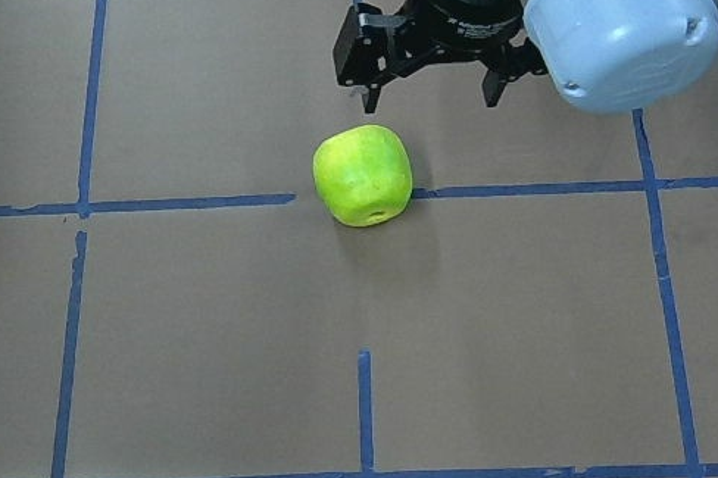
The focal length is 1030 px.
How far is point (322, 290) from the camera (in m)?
0.85
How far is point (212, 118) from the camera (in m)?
0.93
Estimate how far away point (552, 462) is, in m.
0.79
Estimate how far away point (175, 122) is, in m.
0.92
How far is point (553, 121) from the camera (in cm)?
90.3
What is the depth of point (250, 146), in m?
0.91
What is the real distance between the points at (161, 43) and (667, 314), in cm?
50.9
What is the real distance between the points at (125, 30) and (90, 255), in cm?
23.3
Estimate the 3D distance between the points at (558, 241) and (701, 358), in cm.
14.5
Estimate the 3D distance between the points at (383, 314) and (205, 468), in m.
0.19
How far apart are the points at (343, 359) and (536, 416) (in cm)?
15.8
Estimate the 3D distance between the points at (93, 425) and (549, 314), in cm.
37.6
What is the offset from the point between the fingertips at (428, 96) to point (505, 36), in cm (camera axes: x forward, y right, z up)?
-12.3, 3.7, 2.3
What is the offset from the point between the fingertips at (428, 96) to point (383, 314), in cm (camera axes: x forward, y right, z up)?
7.9, -3.0, -16.9
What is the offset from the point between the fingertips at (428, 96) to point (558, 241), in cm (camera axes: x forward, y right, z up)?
10.0, 11.7, -11.1
